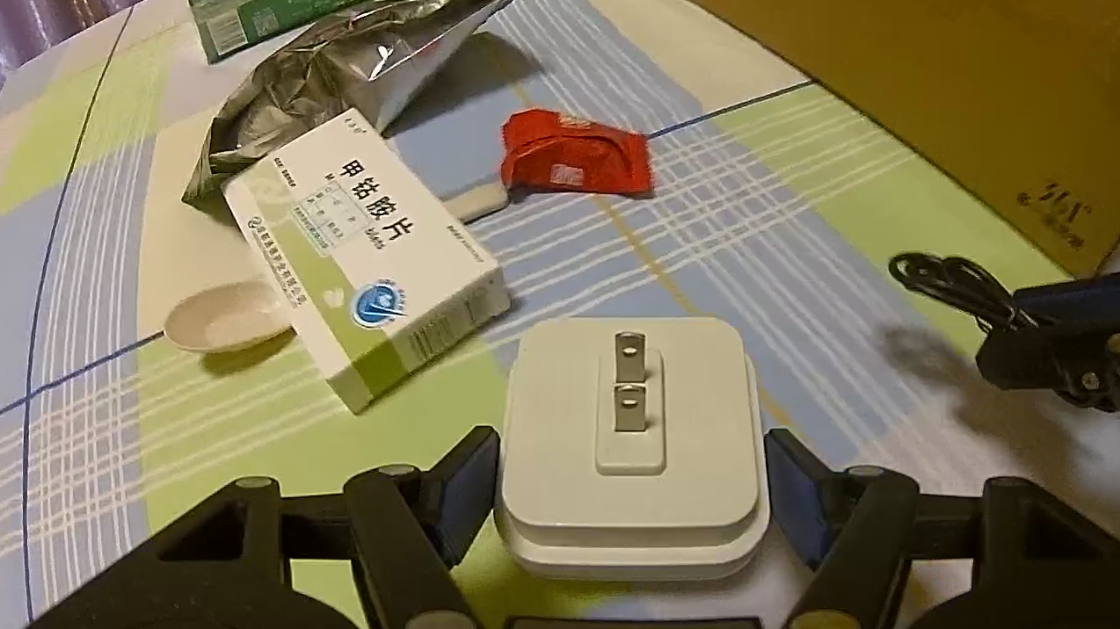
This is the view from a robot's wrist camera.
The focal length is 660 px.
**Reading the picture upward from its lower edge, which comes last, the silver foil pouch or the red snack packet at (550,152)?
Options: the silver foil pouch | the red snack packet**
the silver foil pouch

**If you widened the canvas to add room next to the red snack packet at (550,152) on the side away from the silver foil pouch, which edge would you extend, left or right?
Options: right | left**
right

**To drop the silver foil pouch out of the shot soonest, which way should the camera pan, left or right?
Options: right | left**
right

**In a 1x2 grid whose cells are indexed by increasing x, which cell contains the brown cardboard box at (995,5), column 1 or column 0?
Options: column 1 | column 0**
column 1

